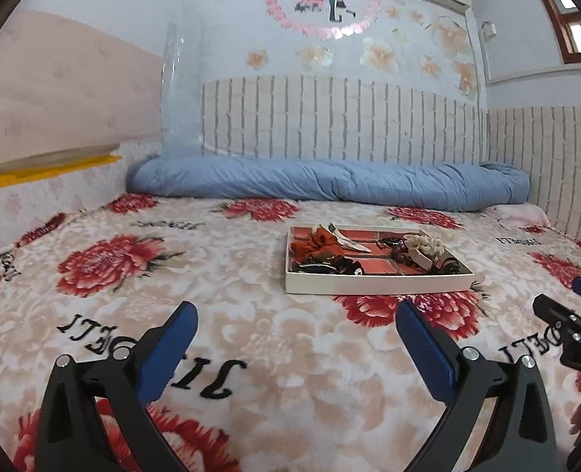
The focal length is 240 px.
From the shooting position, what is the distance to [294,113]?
121.3 cm

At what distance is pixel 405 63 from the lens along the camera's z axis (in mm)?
1043

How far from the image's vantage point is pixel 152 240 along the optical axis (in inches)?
19.68

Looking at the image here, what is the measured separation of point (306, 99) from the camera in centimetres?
118.2

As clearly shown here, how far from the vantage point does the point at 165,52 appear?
3.234ft

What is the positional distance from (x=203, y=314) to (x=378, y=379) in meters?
0.223

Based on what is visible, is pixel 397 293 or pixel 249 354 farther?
pixel 397 293

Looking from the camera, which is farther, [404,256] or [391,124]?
[391,124]

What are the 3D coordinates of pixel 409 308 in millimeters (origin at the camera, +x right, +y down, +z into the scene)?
(55, 33, 98)

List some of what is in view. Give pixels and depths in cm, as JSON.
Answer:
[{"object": "rolled blue duvet", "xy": [327, 184], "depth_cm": 90.7}, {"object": "floral fleece blanket", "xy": [217, 283], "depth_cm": 35.8}, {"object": "cream scrunchie", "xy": [426, 244], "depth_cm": 40.3}, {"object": "orange scrunchie", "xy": [313, 244], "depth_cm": 45.5}, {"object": "shallow white tray", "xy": [378, 286], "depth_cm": 33.5}]

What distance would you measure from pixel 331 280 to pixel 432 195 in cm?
78.5

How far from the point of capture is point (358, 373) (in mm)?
211

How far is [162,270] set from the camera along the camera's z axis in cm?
38.1

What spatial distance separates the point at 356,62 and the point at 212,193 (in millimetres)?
1075

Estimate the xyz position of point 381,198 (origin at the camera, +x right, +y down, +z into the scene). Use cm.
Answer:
(35.5, -14.7, 89.6)

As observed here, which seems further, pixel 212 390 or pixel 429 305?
pixel 429 305

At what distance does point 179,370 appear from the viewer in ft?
0.652

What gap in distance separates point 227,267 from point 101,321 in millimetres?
237
